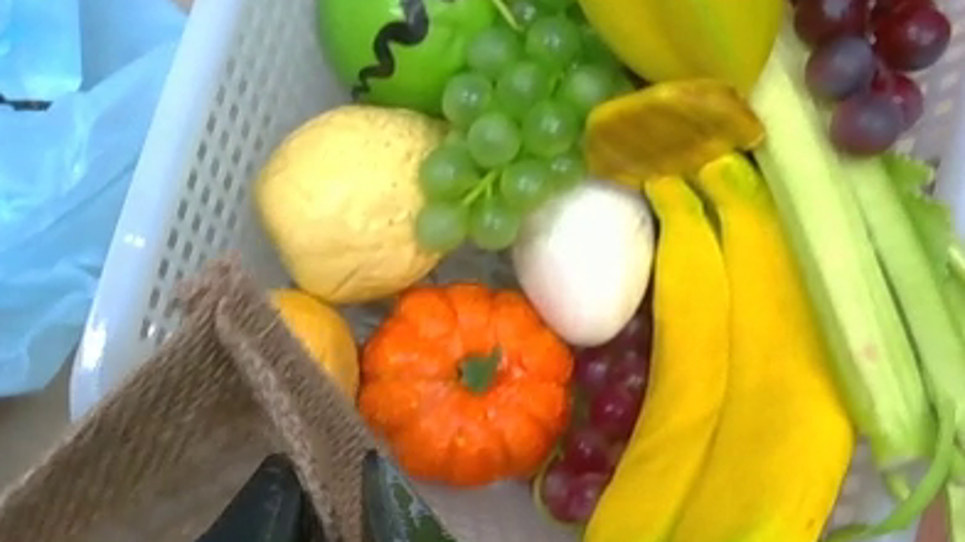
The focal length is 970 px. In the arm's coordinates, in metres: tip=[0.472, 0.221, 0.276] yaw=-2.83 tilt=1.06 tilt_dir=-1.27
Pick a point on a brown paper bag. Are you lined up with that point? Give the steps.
Brown paper bag: pixel (141, 474)
Spot straight below the gripper: (330, 469)
Error right in the image ≈ -0.031 m
Error up in the image ≈ -0.001 m
Image right, in the arm's axes = (cos(yaw), sin(yaw)) = (cos(-2.83), sin(-2.83)) = (-0.952, -0.307)
Image up, in the arm's axes = (-sin(yaw), cos(yaw)) = (0.307, -0.952)
Move = error right × image right + error up × image up = -0.031 × (-0.952, -0.307) + (-0.001) × (0.307, -0.952) = (0.029, 0.010) m
Goal = tip + move = (0.472, 0.221) + (0.029, 0.010) = (0.501, 0.231) m
Distance to move = √(0.029² + 0.010²) = 0.031 m
Lined up (within 0.02 m)? 0.031 ≥ 0.02, so no
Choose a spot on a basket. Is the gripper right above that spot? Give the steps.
Basket: pixel (252, 77)
Spot straight below the gripper: (330, 469)
Error right in the image ≈ -0.026 m
Error up in the image ≈ 0.150 m
Image right, in the arm's axes = (cos(yaw), sin(yaw)) = (cos(-2.83), sin(-2.83)) = (-0.952, -0.307)
Image up, in the arm's axes = (-sin(yaw), cos(yaw)) = (0.307, -0.952)
Move = error right × image right + error up × image up = -0.026 × (-0.952, -0.307) + 0.150 × (0.307, -0.952) = (0.071, -0.135) m
Goal = tip + move = (0.472, 0.221) + (0.071, -0.135) = (0.543, 0.086) m
Distance to move = √(0.071² + (-0.135)²) = 0.153 m
Lined up (within 0.02 m)? 0.153 ≥ 0.02, so no
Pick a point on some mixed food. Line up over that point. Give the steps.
Mixed food: pixel (633, 30)
Spot straight below the gripper: (330, 469)
Error right in the image ≈ 0.098 m
Error up in the image ≈ 0.147 m
Image right, in the arm's axes = (cos(yaw), sin(yaw)) = (cos(-2.83), sin(-2.83)) = (-0.952, -0.307)
Image up, in the arm's axes = (-sin(yaw), cos(yaw)) = (0.307, -0.952)
Move = error right × image right + error up × image up = 0.098 × (-0.952, -0.307) + 0.147 × (0.307, -0.952) = (-0.048, -0.170) m
Goal = tip + move = (0.472, 0.221) + (-0.048, -0.170) = (0.424, 0.051) m
Distance to move = √((-0.048)² + (-0.170)²) = 0.177 m
Already lined up (within 0.02 m)? 0.177 ≥ 0.02, so no
